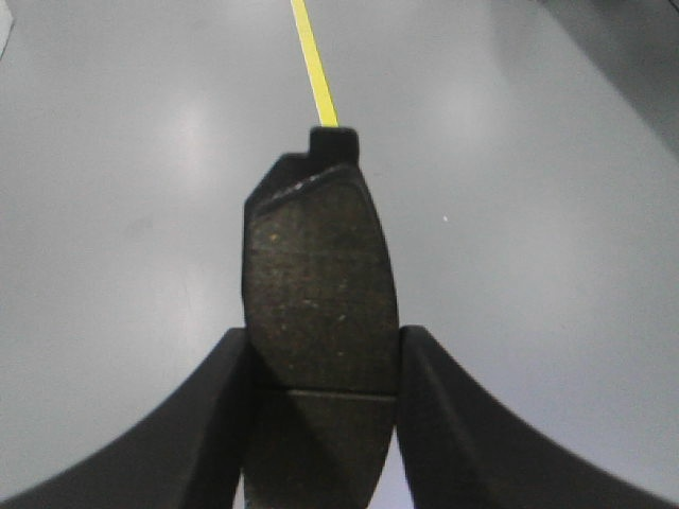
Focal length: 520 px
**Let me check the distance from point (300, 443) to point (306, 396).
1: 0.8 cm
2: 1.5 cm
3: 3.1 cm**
3

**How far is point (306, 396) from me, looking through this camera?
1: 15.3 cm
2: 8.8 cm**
2

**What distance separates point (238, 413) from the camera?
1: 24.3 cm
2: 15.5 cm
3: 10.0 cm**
3

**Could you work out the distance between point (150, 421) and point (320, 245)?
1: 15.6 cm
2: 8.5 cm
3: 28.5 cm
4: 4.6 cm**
4

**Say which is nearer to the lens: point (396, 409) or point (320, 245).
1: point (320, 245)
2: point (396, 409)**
2

